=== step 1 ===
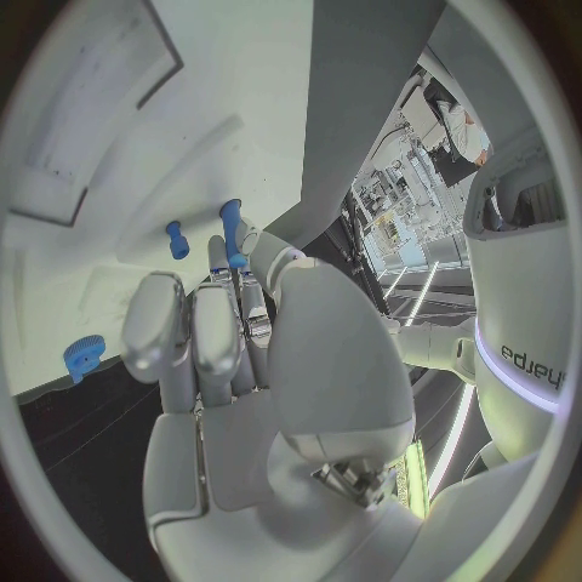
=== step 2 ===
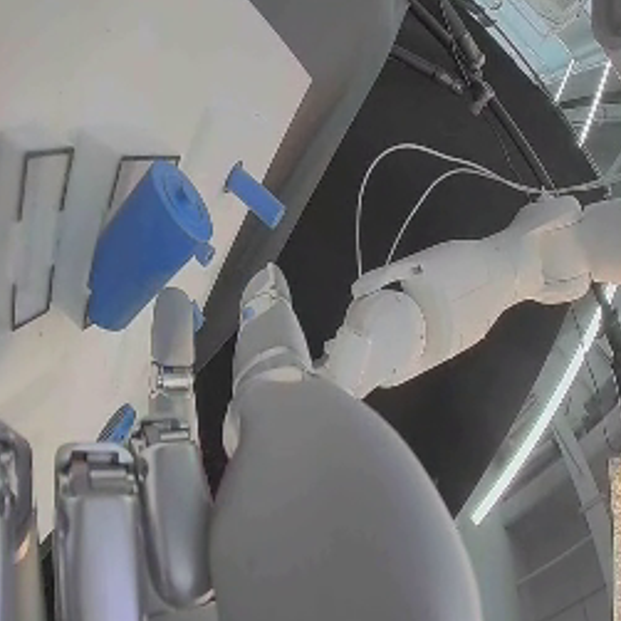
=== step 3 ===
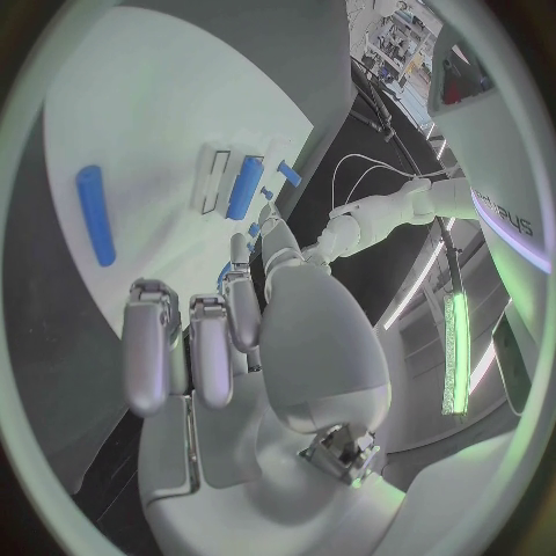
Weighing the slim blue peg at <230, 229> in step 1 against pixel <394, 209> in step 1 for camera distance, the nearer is the slim blue peg at <230, 229> in step 1.
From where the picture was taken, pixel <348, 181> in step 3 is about 0.648 meters away.
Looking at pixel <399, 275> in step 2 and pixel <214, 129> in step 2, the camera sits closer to pixel <214, 129> in step 2.
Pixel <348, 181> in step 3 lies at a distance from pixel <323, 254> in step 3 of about 0.472 meters.
